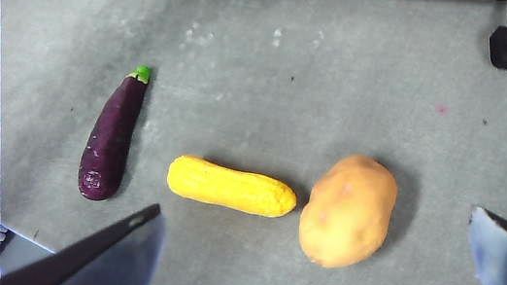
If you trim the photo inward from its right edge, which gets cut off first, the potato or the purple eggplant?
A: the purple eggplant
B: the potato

B

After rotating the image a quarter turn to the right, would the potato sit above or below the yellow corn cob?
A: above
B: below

B

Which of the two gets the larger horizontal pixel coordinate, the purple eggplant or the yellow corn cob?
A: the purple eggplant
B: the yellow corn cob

B

